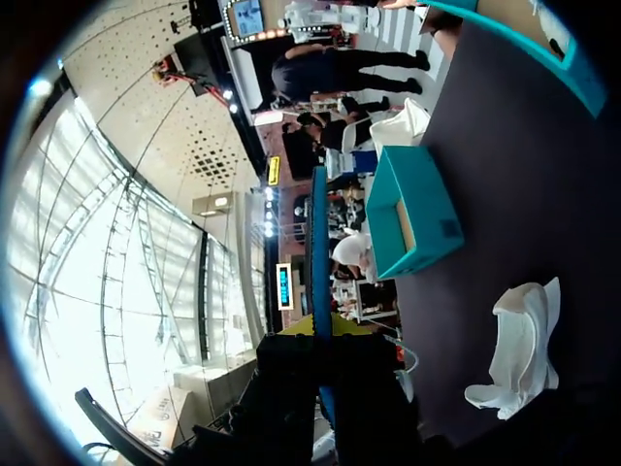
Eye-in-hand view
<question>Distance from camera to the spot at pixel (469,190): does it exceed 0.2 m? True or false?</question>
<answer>True</answer>
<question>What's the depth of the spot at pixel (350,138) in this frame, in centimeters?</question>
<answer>Looks like 200 cm.</answer>
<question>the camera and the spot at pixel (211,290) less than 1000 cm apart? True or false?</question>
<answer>True</answer>
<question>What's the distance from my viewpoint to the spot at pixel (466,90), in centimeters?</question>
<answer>It's roughly 26 cm from the lens.</answer>
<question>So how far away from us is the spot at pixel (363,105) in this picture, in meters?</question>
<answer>The depth is 2.20 m.</answer>
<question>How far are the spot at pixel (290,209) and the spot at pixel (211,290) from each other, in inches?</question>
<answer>That's roughly 160 in.</answer>
